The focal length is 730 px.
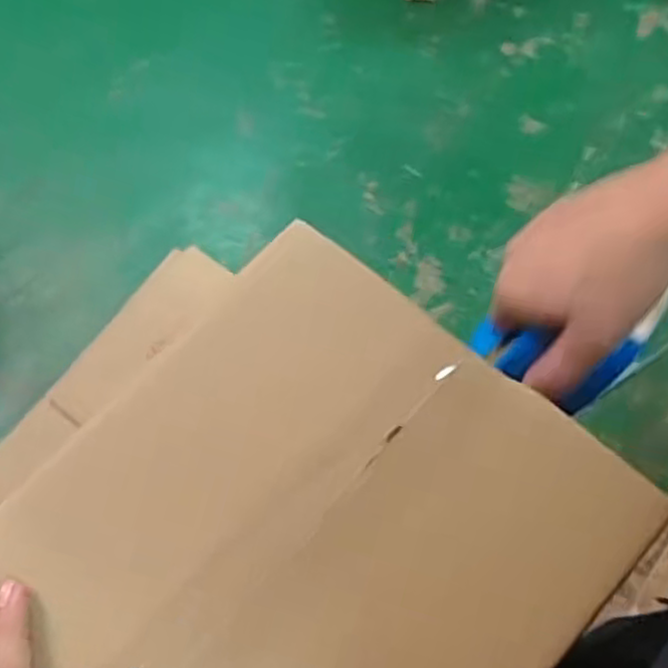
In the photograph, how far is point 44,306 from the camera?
1461 millimetres

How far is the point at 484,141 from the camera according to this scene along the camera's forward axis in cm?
161.4

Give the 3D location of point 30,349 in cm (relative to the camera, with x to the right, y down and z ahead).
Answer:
(-62.2, 3.8, 144.6)

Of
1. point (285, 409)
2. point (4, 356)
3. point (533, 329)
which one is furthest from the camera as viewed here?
point (4, 356)

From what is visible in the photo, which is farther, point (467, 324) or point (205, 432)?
point (467, 324)

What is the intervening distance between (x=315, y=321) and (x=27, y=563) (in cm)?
17.3

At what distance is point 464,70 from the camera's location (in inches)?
66.65

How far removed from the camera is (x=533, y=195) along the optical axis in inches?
61.61

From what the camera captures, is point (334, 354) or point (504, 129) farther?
point (504, 129)

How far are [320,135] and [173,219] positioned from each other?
360mm

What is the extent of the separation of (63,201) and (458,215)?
799mm

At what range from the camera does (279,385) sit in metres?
0.34

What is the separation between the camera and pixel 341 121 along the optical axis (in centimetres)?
162.0

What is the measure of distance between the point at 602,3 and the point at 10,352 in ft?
4.82

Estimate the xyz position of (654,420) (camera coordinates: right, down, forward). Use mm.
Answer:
(591, 175, 1404)

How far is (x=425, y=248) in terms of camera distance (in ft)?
4.96

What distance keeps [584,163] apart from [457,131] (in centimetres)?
26.8

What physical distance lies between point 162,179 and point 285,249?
49.89 inches

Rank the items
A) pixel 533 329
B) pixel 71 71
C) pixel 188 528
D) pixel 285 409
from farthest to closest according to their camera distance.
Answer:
pixel 71 71, pixel 533 329, pixel 285 409, pixel 188 528

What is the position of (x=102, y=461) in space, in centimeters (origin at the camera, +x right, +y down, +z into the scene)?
(-10.4, 5.8, 31.2)

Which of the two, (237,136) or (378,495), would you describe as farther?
(237,136)

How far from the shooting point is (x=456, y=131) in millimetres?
1609

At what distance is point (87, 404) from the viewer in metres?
0.69
